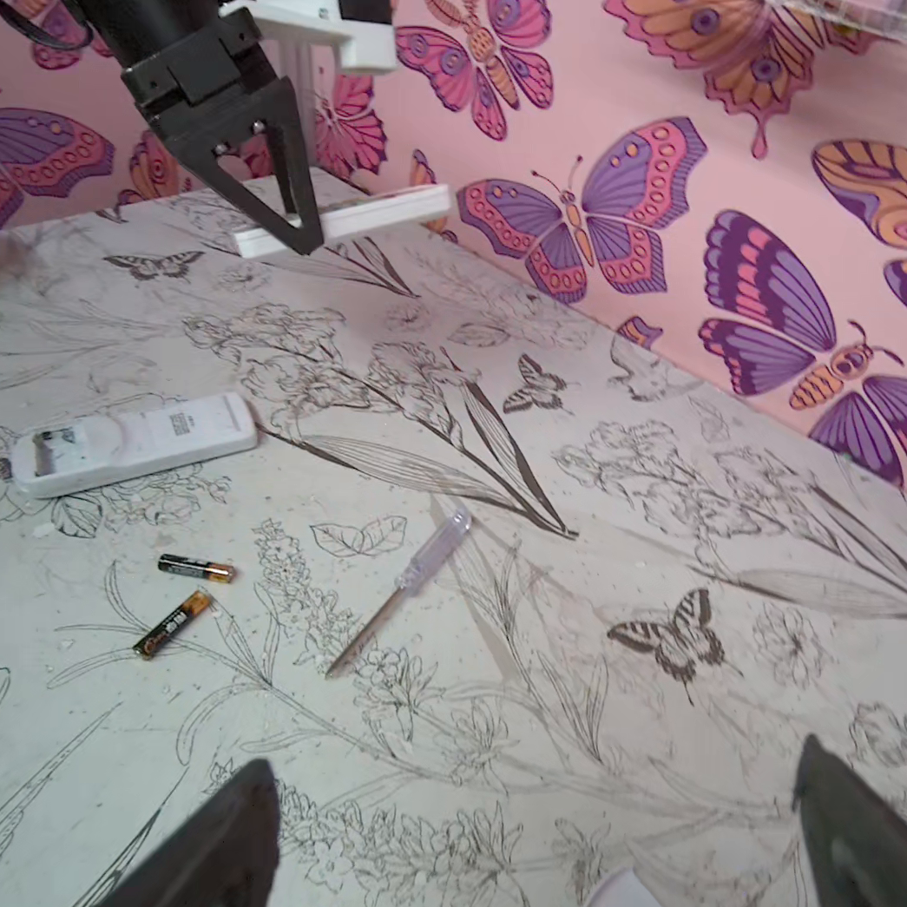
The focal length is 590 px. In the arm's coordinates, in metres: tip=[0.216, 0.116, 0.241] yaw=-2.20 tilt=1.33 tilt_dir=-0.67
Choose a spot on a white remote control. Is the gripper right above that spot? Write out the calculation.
White remote control: at (96, 450)
Going straight down, the gripper lands: below the image
Error right in the image ~ -0.266 m
Error up in the image ~ 0.272 m
Image right, in the arm's axes = (cos(yaw), sin(yaw)) = (cos(-2.20), sin(-2.20)) = (-0.589, -0.808)
Image up, in the arm's axes = (-sin(yaw), cos(yaw)) = (0.808, -0.589)
Move = error right * image right + error up * image up = -0.266 * (-0.589, -0.808) + 0.272 * (0.808, -0.589) = (0.376, 0.055) m
Goal = tip + move = (0.216, 0.116) + (0.376, 0.055) = (0.592, 0.171) m
Length of the move = sqrt(0.376**2 + 0.055**2) = 0.380 m
Lined up (within 0.02 m)? 0.380 >= 0.02, so no
